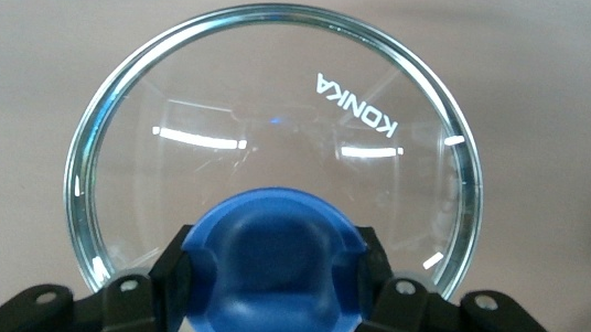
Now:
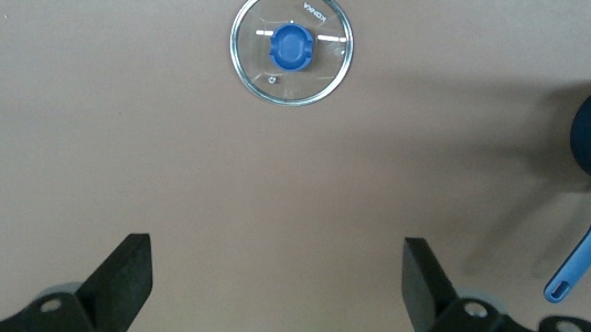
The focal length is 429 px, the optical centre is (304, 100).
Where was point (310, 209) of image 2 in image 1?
hidden
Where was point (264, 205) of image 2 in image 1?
hidden
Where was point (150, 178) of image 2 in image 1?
[69, 263]
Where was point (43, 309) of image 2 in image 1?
on the gripper
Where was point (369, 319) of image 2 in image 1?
out of view
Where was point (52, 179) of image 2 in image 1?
out of view
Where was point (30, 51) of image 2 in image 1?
out of view
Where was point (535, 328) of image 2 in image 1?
on the gripper
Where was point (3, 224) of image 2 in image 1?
out of view
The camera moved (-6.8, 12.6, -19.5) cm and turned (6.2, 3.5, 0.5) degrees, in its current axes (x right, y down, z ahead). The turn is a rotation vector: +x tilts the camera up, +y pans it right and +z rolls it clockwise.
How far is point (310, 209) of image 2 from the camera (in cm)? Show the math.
In image 1: hidden, so can't triangulate
Depth by eye ~ 65.9 cm
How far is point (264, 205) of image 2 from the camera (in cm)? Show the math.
In image 1: hidden, so can't triangulate
Depth by eye ~ 65.7 cm
